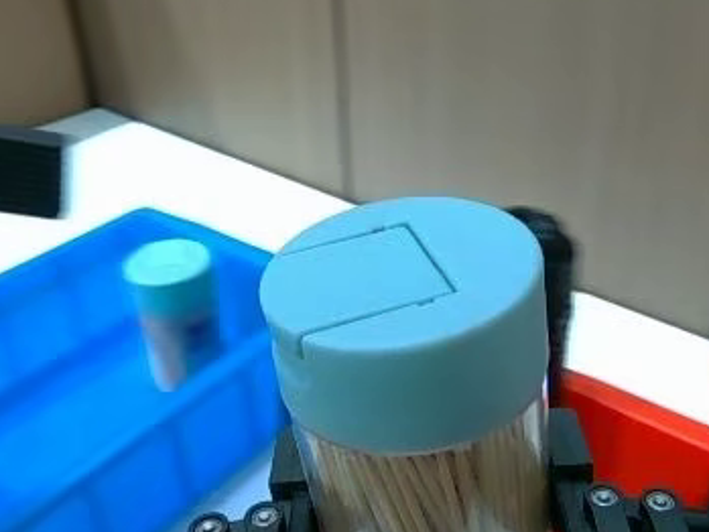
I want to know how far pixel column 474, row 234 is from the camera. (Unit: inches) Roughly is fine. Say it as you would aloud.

Five inches.

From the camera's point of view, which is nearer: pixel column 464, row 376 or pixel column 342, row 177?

Pixel column 464, row 376.

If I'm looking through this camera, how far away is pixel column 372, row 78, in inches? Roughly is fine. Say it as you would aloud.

Twenty-four inches.

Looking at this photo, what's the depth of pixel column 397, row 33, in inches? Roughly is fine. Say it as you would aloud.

Twenty-three inches.

